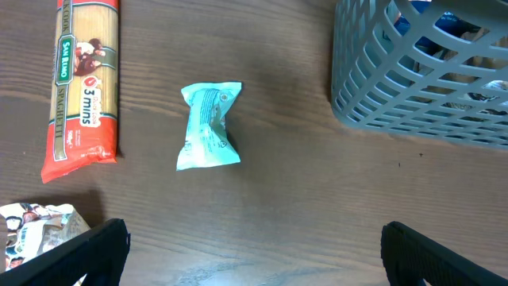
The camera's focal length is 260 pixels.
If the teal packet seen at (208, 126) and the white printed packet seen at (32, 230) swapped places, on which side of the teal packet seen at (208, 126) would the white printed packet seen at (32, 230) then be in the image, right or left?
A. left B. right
B
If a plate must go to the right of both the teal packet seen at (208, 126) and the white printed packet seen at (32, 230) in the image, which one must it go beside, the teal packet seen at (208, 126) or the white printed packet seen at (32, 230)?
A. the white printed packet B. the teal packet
B
